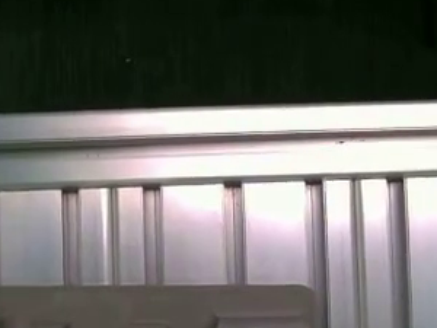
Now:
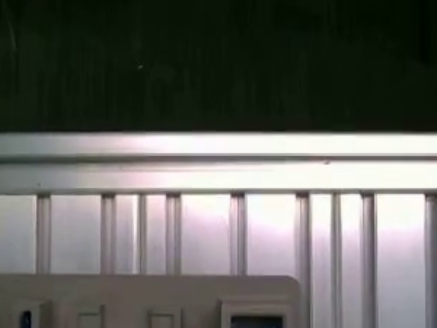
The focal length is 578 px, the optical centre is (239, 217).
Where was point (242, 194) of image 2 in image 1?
[238, 184]
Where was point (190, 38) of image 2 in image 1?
[179, 28]
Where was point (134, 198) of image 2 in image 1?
[103, 193]
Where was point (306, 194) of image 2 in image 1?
[318, 181]
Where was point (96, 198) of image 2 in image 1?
[56, 195]
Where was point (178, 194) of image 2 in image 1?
[158, 186]
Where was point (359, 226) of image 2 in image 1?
[385, 219]
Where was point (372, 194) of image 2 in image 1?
[400, 178]
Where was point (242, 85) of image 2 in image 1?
[236, 76]
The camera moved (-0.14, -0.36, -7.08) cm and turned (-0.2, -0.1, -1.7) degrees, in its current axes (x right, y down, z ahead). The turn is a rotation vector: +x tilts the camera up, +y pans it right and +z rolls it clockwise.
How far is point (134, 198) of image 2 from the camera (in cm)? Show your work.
Same point in image 1: (103, 193)
Lens distortion: small
With the camera's turn undone = (103, 193) rotated by (0.2, 0.1, 1.7) degrees = (105, 187)
Disparity in x = 105 − 134 = -29 px
Pixels from centre = 105 − 239 = -134 px
Depth = (focal length × move right − pixels from centre × move ahead) / disparity = (578 × (-0.14) − (-134) × (-7.08)) / (-29) = (-80.92 − 948.72) / (-29) = -1029.64 / (-29) = 35.5 cm
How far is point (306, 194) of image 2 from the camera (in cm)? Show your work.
Same point in image 1: (318, 181)
Lens distortion: small
With the camera's turn undone = (318, 181) rotated by (0.2, 0.1, 1.7) degrees = (320, 181)
Disparity in x = 320 − 306 = 14 px
Pixels from centre = 320 − 239 = 81 px
Depth = (focal length × move right − pixels from centre × move ahead) / disparity = (578 × (-0.14) − 81 × (-7.08)) / 14 = (-80.92 − (-573.48)) / 14 = 492.56 / 14 = 35.2 cm
